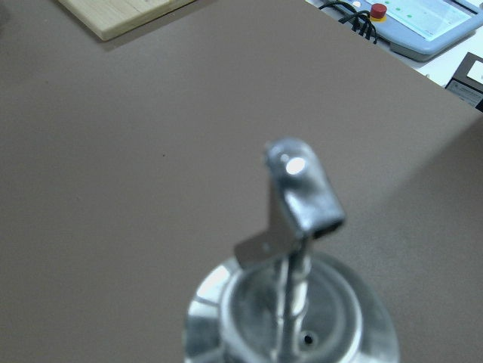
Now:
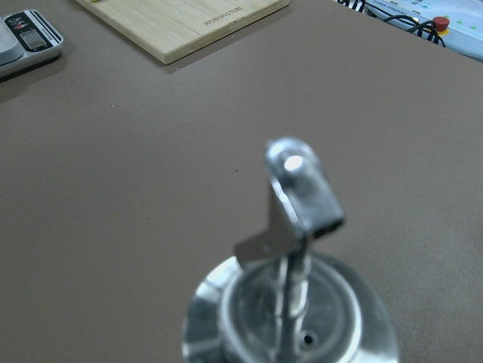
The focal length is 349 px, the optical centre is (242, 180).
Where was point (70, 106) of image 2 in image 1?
[5, 81]
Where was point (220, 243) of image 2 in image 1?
[141, 221]
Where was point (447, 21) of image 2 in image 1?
[385, 8]
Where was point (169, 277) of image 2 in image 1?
[93, 251]
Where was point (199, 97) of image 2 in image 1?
[134, 79]
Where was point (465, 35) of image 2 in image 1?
[400, 24]
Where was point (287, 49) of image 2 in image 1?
[224, 32]
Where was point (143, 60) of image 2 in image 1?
[81, 34]
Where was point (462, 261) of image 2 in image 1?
[342, 240]
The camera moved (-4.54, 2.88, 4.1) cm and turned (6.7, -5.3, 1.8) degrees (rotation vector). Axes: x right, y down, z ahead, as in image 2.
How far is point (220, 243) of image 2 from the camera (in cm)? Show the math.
Same point in image 1: (141, 221)
Lens distortion: small
Without the rotation = (141, 221) rotated by (-6.7, 5.3, -1.8) degrees = (175, 264)
Disparity in x = 175 - 220 = -45 px
Pixels from centre = 175 - 242 = -67 px
Depth = (focal length · move right - pixels from centre · move ahead) / disparity = (349 · (-4.54) - (-67) · 4.1) / (-45) = (-1584.46 - (-274.7)) / (-45) = -1309.76 / (-45) = 29.1 cm
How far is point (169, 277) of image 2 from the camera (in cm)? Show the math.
Same point in image 1: (93, 251)
Lens distortion: small
Without the rotation = (93, 251) rotated by (-6.7, 5.3, -1.8) degrees = (129, 296)
Disparity in x = 129 - 169 = -40 px
Pixels from centre = 129 - 242 = -113 px
Depth = (focal length · move right - pixels from centre · move ahead) / disparity = (349 · (-4.54) - (-113) · 4.1) / (-40) = (-1584.46 - (-463.3)) / (-40) = -1121.16 / (-40) = 28.0 cm
